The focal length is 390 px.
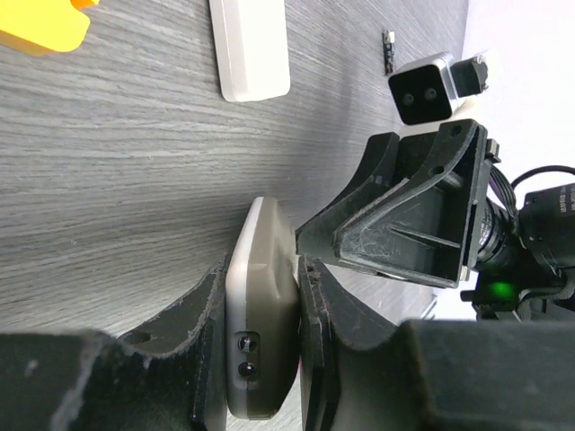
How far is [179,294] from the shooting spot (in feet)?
0.610

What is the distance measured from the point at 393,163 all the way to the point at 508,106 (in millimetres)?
603

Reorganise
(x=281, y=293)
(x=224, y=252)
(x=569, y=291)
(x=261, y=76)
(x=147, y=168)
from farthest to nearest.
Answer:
1. (x=569, y=291)
2. (x=224, y=252)
3. (x=261, y=76)
4. (x=147, y=168)
5. (x=281, y=293)

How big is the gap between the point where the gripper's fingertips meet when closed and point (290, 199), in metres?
0.119

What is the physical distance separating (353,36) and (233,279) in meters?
0.274

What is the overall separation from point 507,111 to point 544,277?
547mm

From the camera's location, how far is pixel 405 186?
0.219 metres

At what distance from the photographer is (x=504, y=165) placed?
747 millimetres

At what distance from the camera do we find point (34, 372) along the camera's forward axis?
31 millimetres

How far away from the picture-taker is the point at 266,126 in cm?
22.9

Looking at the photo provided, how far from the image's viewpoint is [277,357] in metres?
0.106

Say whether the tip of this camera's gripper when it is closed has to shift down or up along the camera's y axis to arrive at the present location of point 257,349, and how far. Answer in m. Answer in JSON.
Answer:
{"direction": "down", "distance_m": 0.018}

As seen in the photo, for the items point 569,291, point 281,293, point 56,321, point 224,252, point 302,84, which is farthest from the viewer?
point 569,291

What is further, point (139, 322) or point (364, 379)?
point (139, 322)

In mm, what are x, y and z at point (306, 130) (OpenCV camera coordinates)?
(13, -59, 271)

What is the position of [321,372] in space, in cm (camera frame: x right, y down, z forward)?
(0.7, 3.2, 8.0)

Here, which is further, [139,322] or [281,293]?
[139,322]

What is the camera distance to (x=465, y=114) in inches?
10.64

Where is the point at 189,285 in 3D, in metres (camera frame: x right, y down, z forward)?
(-0.049, 0.034, 0.191)

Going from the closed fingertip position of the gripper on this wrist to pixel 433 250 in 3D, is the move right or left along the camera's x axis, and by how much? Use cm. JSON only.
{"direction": "right", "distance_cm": 9.1}

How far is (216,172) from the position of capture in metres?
0.197

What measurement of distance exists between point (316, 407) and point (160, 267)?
109mm

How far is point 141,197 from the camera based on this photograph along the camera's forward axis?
0.160m

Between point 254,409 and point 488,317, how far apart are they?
27.2 centimetres

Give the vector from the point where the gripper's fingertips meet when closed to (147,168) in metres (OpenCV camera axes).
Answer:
(-0.052, -0.038, 0.012)

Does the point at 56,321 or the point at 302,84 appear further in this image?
the point at 302,84

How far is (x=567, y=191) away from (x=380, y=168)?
0.127m
